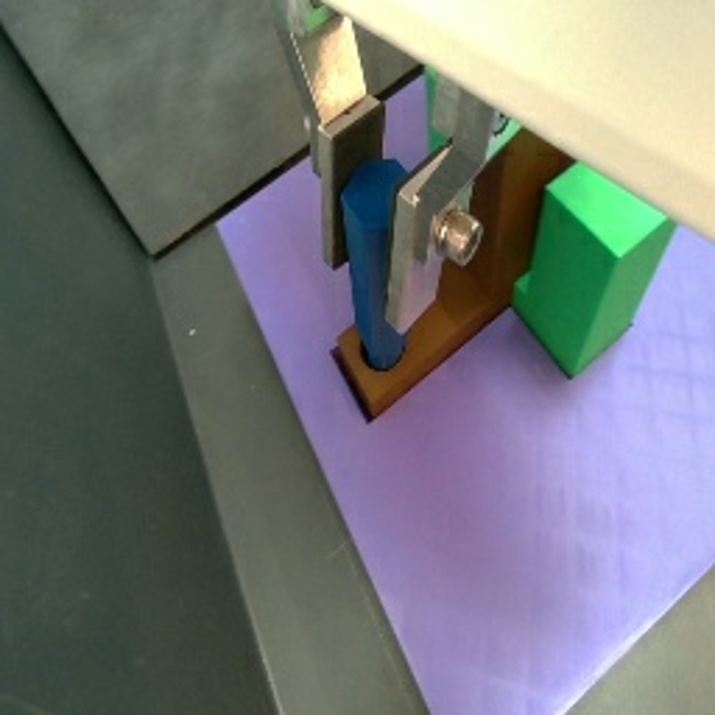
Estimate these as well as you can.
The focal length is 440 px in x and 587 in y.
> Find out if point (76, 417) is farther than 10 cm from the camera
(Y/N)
Y.
